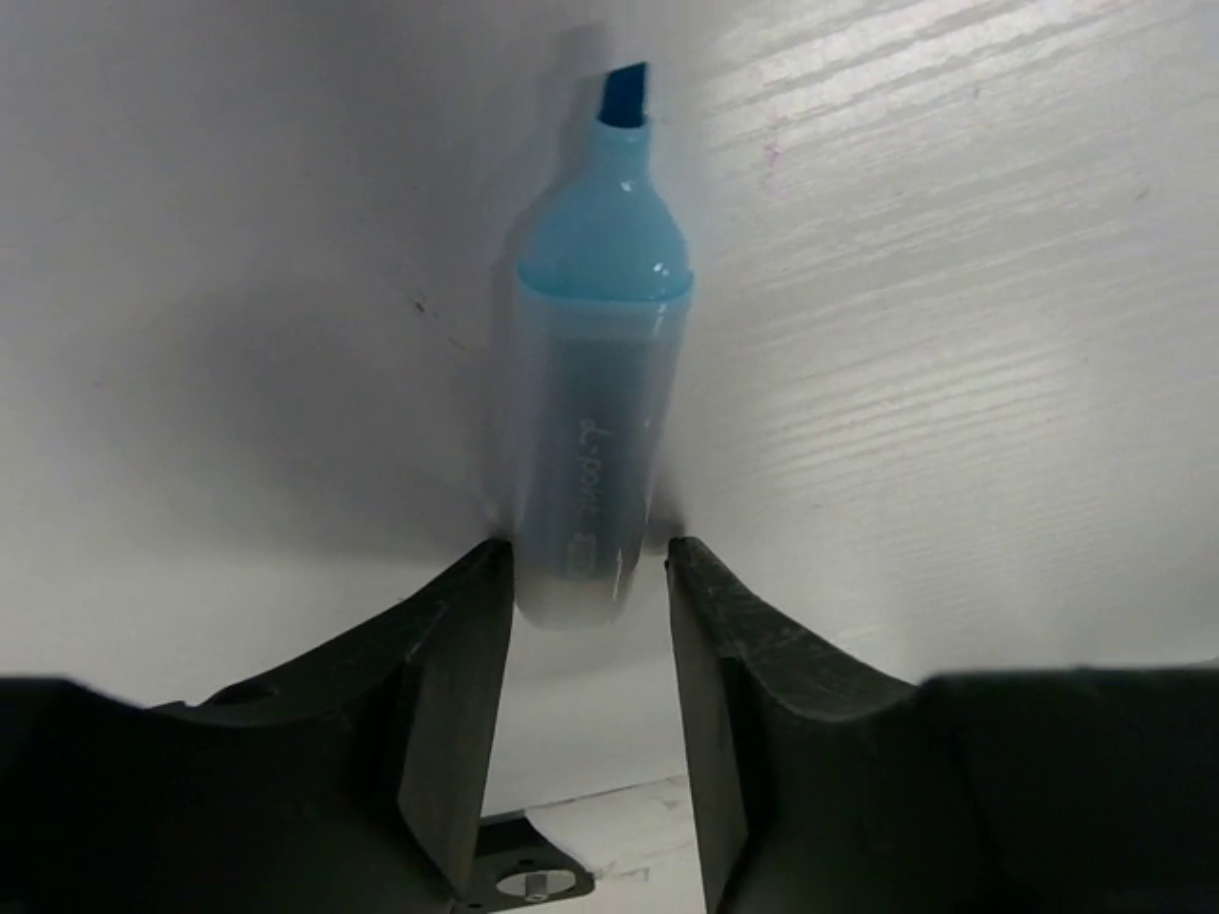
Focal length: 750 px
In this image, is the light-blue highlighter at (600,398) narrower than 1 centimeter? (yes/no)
No
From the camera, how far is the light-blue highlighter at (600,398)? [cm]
9.9
